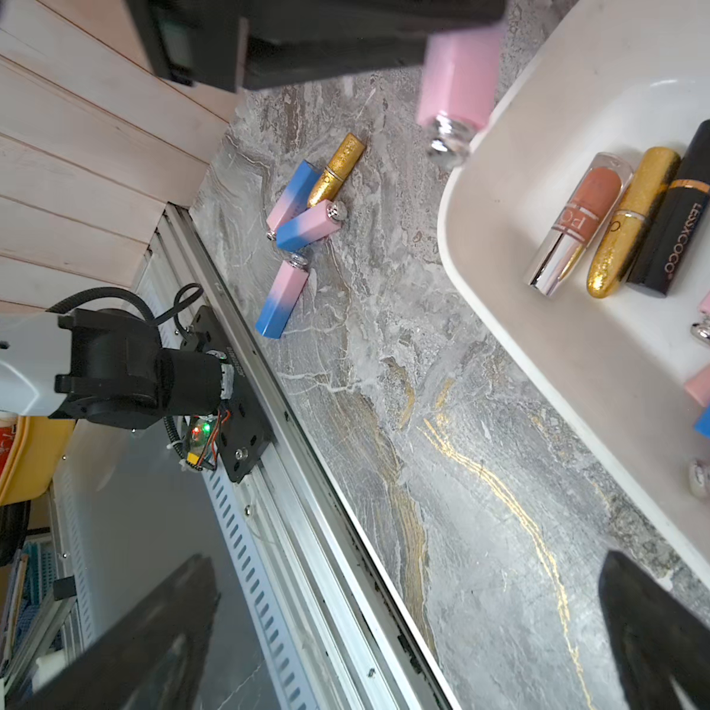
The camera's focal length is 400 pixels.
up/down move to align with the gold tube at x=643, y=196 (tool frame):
Up: 6.3 cm.
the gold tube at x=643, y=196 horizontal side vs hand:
Right.
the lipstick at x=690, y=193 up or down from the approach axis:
Up.
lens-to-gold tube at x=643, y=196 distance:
20.2 cm.
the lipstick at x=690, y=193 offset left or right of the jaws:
Right: 13.1 cm.
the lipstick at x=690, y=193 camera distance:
18.9 cm.
